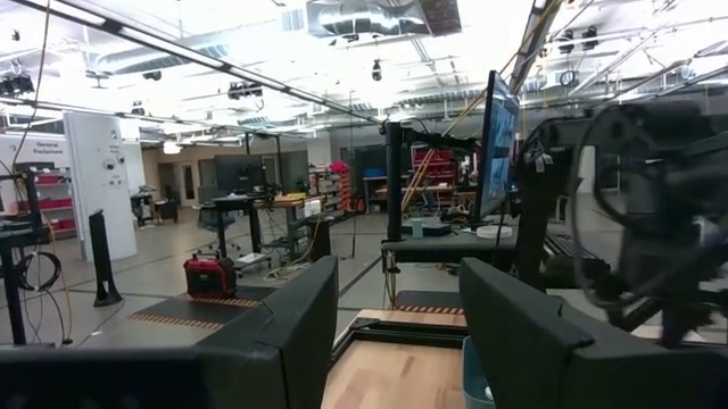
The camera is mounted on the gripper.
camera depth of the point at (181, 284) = 4.15 m
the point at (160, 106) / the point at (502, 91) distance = 5.65 m
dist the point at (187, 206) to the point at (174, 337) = 3.62 m
